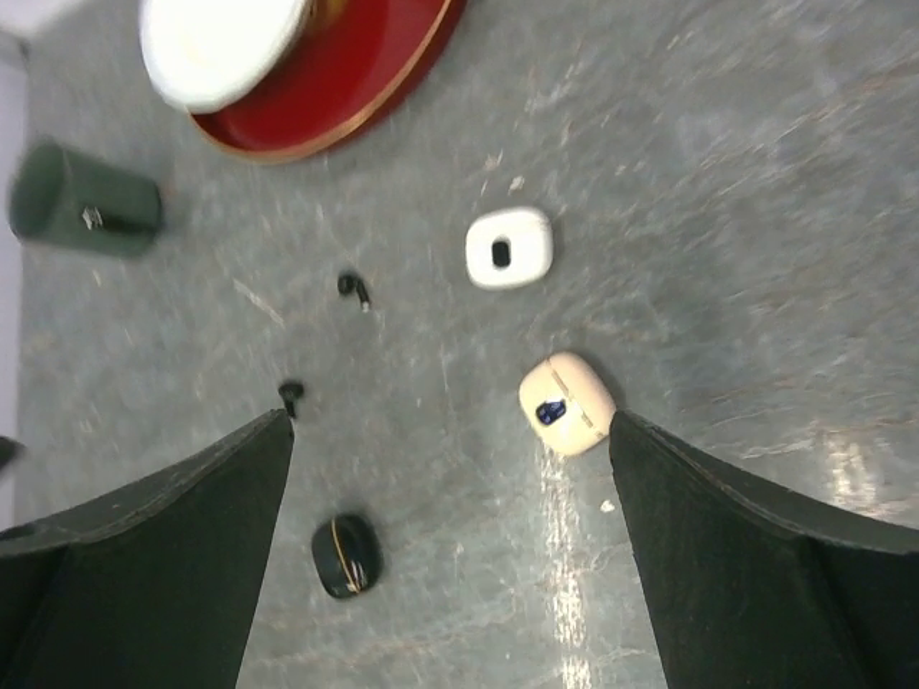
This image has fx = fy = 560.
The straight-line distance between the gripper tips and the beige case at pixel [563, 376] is 17.0 cm.
